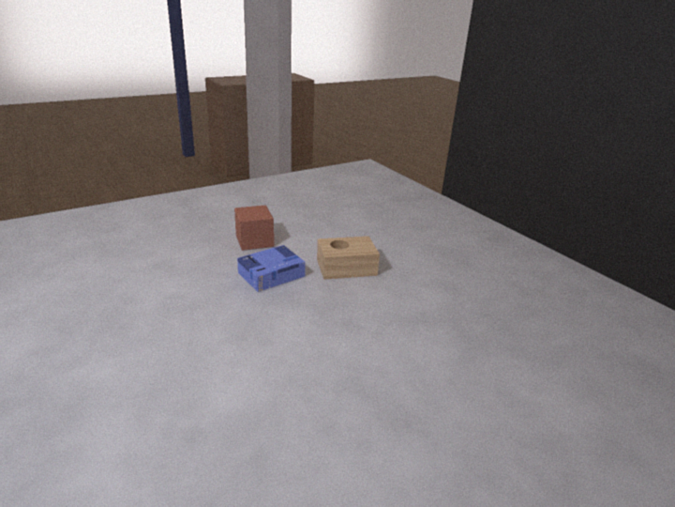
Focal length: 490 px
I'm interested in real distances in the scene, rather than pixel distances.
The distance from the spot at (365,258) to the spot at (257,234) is 14.6 centimeters.
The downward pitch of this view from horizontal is 29 degrees.
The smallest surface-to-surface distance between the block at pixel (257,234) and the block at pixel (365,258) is 6.4 centimeters.
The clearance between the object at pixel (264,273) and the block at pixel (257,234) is 3.5 centimeters.
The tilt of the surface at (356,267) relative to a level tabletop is 90 degrees.
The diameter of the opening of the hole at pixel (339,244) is 2.3 centimeters.
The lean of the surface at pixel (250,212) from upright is 90 degrees.
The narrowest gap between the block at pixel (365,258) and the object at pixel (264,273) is 2.1 centimeters.
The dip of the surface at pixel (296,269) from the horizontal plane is 89 degrees.
